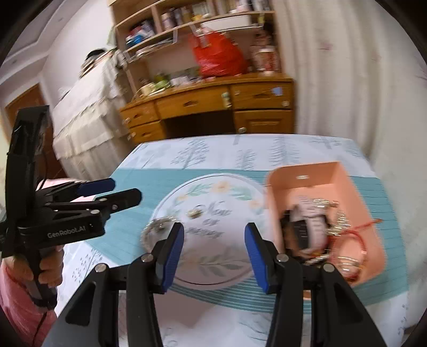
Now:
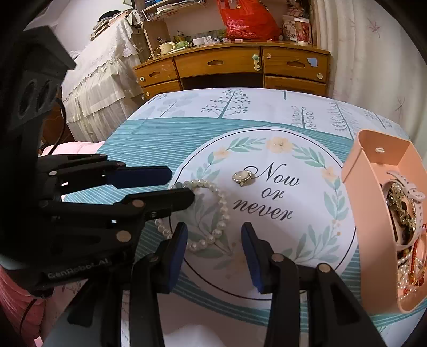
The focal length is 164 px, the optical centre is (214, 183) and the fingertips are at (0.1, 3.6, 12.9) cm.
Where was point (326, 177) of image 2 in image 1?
[252, 207]
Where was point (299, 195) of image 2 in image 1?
[229, 221]
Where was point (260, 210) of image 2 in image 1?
[201, 233]
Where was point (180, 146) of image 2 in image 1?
[156, 193]
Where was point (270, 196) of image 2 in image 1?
[209, 223]
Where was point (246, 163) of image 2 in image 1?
[197, 203]
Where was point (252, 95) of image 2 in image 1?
[211, 144]
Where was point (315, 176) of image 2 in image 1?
[243, 207]
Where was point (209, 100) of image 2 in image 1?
[177, 152]
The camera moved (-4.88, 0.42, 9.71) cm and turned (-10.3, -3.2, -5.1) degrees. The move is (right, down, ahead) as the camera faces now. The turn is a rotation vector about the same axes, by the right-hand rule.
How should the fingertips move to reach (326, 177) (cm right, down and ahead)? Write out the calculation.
In image 1: (252, 207)
Lens distortion: too large to triangulate
Estimated depth ≈ 14.1 cm
Right of the camera ≈ 11.7 cm
Down from the camera ≈ -0.6 cm
From the fingertips = (right, down, depth) − fingertips = (11.7, -0.6, 14.1) − (0.1, 3.6, 12.9) = (11.6, -4.2, 1.2) cm
Between the fingers? no
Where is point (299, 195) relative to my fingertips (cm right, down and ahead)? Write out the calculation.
In image 1: (229, 221)
Lens distortion: too large to triangulate
Estimated depth ≈ 13.7 cm
Right of the camera ≈ 7.9 cm
Down from the camera ≈ 1.1 cm
From the fingertips = (right, down, depth) − fingertips = (7.9, 1.1, 13.7) − (0.1, 3.6, 12.9) = (7.8, -2.5, 0.8) cm
Between the fingers? no
